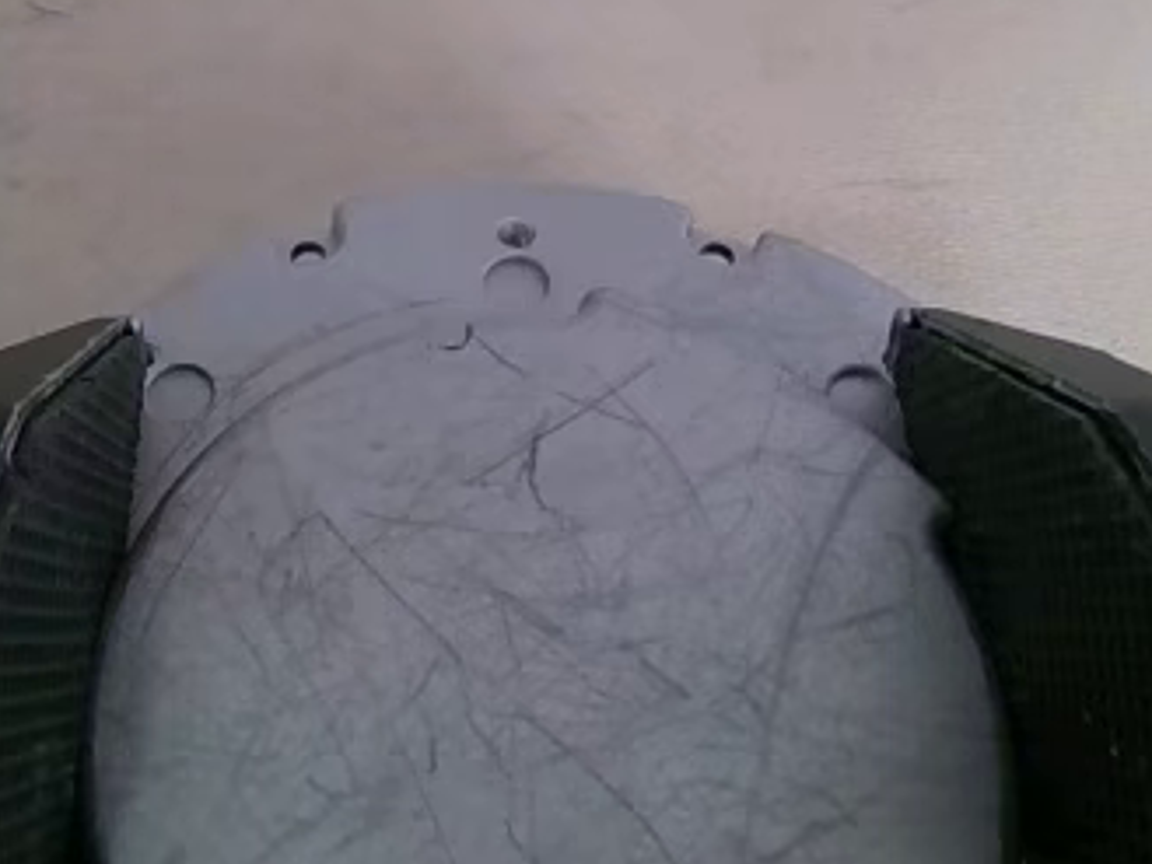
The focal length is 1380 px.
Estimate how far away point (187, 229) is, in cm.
13.5
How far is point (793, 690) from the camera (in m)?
0.079
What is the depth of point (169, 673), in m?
0.082
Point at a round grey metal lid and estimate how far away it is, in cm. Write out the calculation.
Pixel: (544, 743)
Edges: (110, 640), (971, 640)
Apparent size = 971 - 110 = 861 px
True size ≈ 5.1 cm
Depth = focal length * true size / apparent size = 1380 * 5.1 / 861 = 8.2 cm
